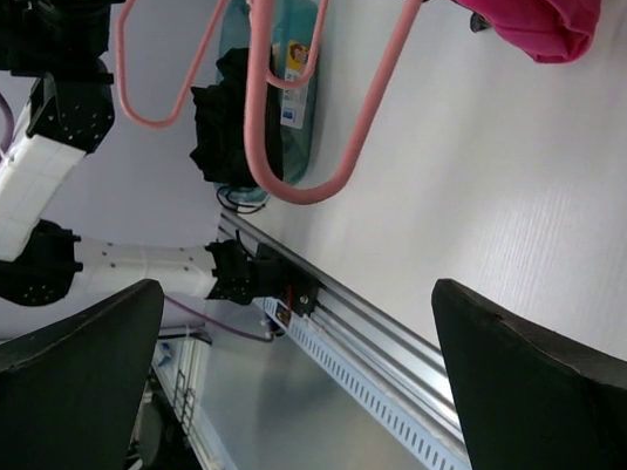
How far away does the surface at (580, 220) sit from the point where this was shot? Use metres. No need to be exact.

Approx. 0.39 metres.

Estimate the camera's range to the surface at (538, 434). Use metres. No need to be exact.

Approx. 0.08 metres.

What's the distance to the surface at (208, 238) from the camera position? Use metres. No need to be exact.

Approx. 1.04 metres.

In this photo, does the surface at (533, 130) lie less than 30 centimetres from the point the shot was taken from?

No.

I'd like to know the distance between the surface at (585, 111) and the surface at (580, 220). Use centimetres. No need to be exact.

Approx. 9 centimetres.

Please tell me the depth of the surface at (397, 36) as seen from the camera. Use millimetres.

Approx. 125 millimetres.

